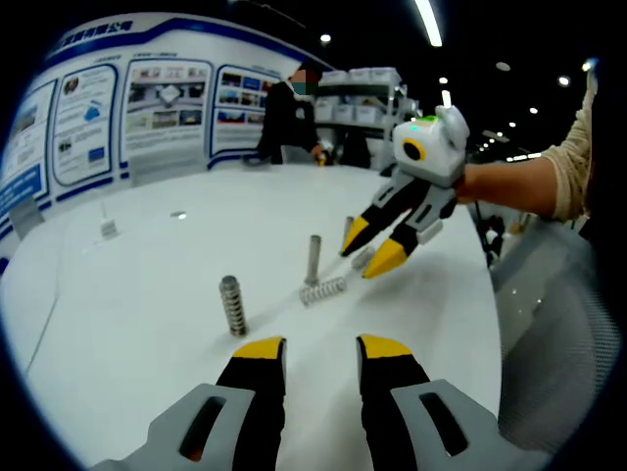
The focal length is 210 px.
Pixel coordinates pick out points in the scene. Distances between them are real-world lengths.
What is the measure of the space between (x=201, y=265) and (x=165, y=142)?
6.557 ft

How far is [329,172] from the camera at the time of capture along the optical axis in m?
1.181

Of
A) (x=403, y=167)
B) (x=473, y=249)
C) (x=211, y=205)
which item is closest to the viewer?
(x=403, y=167)

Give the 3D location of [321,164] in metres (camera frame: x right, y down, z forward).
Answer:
(0.040, -0.563, 1.468)

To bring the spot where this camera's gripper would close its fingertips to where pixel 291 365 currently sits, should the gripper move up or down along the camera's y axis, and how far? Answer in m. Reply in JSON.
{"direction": "down", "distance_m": 0.038}

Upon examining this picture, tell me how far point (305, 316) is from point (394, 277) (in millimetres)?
139

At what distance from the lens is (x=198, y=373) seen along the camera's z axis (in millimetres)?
116

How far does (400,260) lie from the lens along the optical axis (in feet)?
0.629

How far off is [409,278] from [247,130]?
2501 mm

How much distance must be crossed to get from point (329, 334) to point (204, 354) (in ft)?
0.365

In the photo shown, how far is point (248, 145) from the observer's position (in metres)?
2.232

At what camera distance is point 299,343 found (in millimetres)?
161

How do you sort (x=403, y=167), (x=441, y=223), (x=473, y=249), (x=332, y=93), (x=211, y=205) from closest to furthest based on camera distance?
(x=441, y=223) < (x=403, y=167) < (x=473, y=249) < (x=211, y=205) < (x=332, y=93)

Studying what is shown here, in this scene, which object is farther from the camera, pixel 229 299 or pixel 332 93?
pixel 332 93

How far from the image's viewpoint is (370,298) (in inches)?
8.70

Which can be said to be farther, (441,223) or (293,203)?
(293,203)

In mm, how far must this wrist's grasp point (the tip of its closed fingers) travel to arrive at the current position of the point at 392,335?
95

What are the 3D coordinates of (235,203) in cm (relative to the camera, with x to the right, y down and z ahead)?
(-19.9, -9.1, 48.1)

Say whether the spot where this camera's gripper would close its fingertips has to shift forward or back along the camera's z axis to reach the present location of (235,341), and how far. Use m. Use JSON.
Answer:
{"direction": "forward", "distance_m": 0.037}

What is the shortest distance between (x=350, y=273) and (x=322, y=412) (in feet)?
0.589

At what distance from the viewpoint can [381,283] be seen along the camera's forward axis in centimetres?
24.9

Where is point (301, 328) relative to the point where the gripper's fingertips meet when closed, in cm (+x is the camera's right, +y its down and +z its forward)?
(-1.7, 2.1, 6.1)

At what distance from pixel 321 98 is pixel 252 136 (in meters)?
1.363

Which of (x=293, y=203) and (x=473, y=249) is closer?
(x=473, y=249)

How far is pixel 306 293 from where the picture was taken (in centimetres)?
21.7

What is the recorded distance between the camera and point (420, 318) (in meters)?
0.194

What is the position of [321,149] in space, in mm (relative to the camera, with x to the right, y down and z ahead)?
(40, -667, 1427)
